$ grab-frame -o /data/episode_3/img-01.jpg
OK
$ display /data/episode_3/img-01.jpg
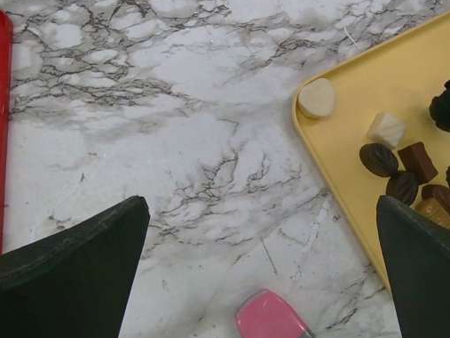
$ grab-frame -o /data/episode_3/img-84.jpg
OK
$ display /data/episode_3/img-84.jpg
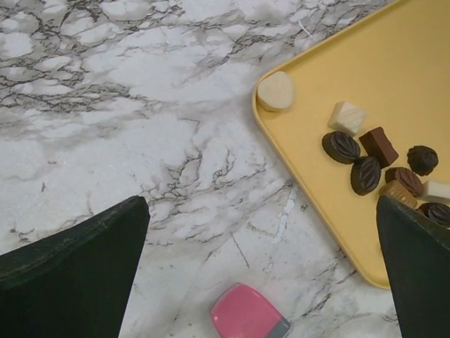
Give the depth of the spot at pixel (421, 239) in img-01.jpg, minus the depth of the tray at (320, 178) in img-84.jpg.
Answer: -0.235 m
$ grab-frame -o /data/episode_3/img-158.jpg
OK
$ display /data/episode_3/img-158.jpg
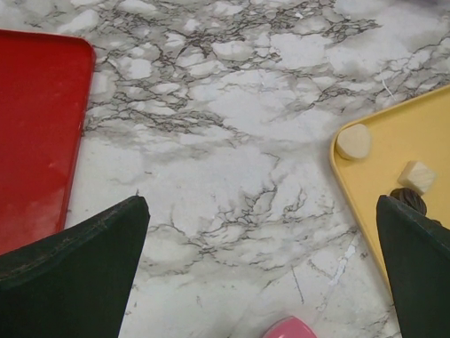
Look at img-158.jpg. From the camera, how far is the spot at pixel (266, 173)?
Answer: 0.348 m
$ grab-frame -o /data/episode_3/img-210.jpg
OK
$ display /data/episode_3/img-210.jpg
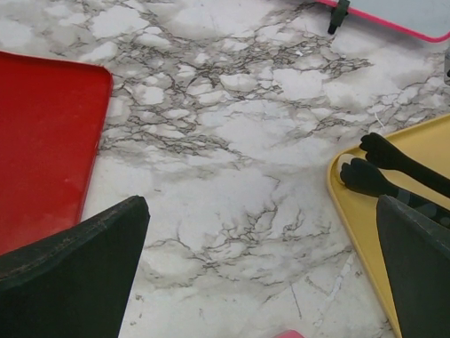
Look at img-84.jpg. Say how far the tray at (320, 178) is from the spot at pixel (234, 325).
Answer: 0.139 m
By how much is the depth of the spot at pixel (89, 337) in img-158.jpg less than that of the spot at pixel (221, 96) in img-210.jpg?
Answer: 0.297 m
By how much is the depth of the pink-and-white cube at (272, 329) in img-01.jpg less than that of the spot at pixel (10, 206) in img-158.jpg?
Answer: 0.050 m
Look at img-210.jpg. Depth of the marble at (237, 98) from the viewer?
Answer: 0.407 m
